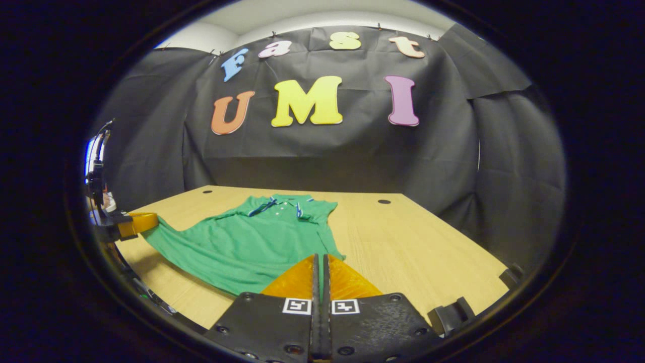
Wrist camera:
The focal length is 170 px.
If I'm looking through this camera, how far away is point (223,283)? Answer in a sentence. Point (223,283) sits about 0.171 m away.
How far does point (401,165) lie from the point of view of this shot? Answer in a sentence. It's 0.695 m away.
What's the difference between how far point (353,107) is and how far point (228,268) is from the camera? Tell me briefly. About 0.432 m further away.
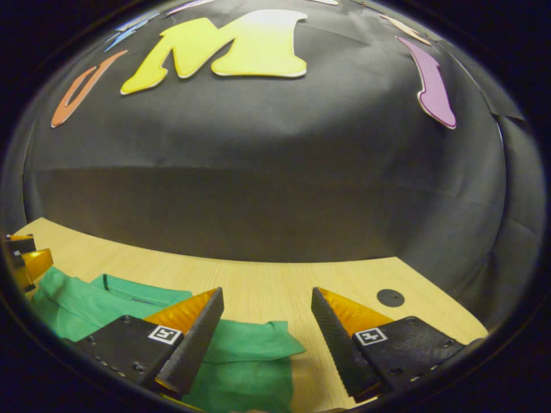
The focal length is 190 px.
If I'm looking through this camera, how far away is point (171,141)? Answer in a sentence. Point (171,141) sits about 0.208 m away.
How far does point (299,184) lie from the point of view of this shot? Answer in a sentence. It's 0.254 m away.
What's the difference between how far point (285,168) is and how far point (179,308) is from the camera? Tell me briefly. About 0.148 m further away.
